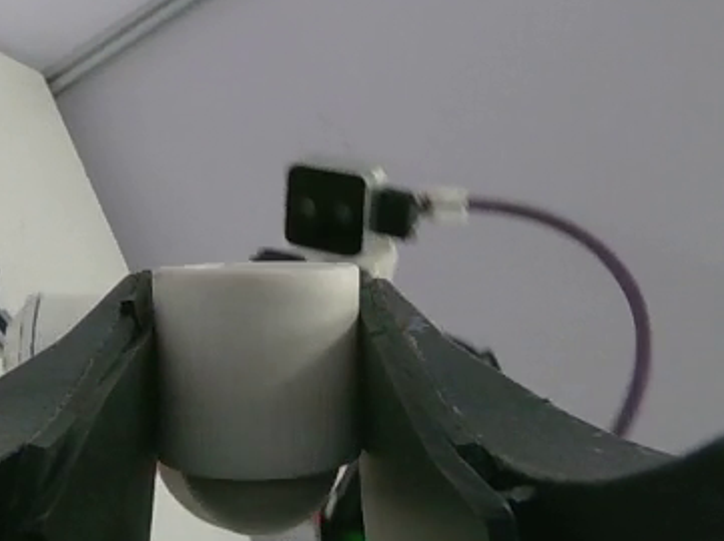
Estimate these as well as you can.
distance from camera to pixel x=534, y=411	9cm
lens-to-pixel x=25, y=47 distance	89cm
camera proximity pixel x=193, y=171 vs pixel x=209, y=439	pixel x=209, y=439
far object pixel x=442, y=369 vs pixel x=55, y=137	pixel x=55, y=137
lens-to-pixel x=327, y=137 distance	92cm
